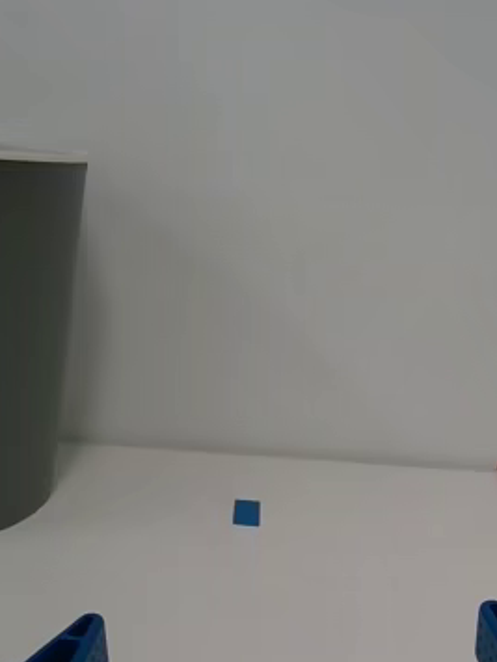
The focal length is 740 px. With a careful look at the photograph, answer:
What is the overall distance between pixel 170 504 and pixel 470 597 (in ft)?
0.706

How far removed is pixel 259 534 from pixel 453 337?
0.791ft

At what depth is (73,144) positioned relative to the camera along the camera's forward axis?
0.557m

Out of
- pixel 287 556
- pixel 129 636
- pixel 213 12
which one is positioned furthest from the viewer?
pixel 213 12

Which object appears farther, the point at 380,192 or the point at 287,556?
the point at 380,192

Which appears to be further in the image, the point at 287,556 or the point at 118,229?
the point at 118,229

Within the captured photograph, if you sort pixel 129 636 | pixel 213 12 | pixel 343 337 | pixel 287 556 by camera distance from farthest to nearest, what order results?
pixel 343 337 → pixel 213 12 → pixel 287 556 → pixel 129 636

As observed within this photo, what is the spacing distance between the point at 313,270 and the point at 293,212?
0.156 ft

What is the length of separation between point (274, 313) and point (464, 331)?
15.9cm

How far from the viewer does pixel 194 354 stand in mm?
602

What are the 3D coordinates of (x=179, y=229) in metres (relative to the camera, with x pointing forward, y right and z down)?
(0.575, -0.052, -0.076)

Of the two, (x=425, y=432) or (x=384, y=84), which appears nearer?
(x=384, y=84)

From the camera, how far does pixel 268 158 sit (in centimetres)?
56.3

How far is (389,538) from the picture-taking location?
50.0cm

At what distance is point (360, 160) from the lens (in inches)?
22.26

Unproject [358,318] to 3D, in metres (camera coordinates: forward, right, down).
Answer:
(0.599, 0.090, -0.009)

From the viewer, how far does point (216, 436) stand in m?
0.622

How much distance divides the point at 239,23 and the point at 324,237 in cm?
16.1

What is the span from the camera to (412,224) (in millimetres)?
579

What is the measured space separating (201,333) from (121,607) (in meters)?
0.255

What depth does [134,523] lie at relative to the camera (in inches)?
19.24

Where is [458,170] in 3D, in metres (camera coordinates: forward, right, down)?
(0.569, 0.161, -0.122)

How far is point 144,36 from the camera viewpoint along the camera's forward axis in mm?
539
